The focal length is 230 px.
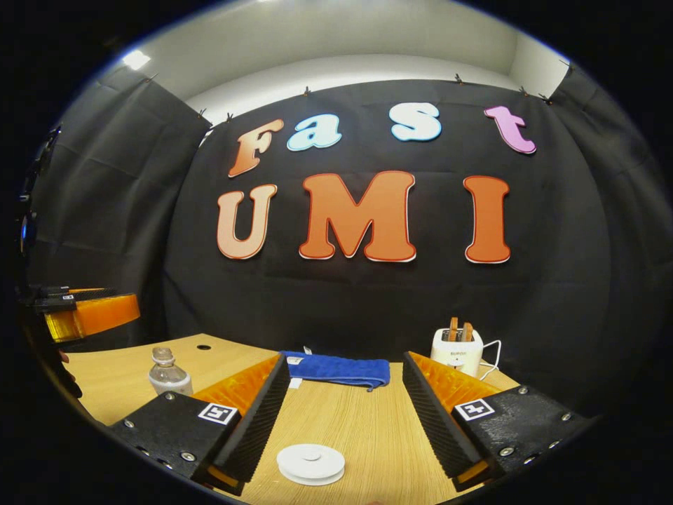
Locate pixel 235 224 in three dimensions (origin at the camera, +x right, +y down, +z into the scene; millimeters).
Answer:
(-383, -120, 776)

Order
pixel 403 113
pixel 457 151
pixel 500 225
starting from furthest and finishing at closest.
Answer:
1. pixel 403 113
2. pixel 457 151
3. pixel 500 225

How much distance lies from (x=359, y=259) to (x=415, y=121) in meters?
0.60

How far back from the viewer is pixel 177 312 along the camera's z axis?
82.0 cm

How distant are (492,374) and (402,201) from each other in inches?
24.48

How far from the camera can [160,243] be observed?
821 millimetres

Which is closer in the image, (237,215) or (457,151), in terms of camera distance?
(457,151)

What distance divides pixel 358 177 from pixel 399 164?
13.9 centimetres

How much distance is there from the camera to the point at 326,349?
649mm

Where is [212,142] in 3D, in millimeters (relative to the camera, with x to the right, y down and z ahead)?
(-689, -693, 951)

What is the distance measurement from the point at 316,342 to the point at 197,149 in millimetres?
1325

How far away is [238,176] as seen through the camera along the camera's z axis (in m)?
0.82

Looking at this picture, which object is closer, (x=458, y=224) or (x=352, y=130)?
(x=458, y=224)

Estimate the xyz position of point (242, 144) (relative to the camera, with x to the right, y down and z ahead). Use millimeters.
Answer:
(-444, -580, 866)

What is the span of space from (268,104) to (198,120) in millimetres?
558

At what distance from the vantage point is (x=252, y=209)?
761mm

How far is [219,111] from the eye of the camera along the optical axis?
40.93 inches

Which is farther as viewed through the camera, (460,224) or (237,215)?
(237,215)

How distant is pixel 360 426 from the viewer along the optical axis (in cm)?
29.1

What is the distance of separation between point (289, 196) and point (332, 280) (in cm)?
35.5

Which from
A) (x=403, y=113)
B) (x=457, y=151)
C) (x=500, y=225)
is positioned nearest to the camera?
(x=500, y=225)

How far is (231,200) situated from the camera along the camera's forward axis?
0.79 meters

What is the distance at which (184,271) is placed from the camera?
832mm
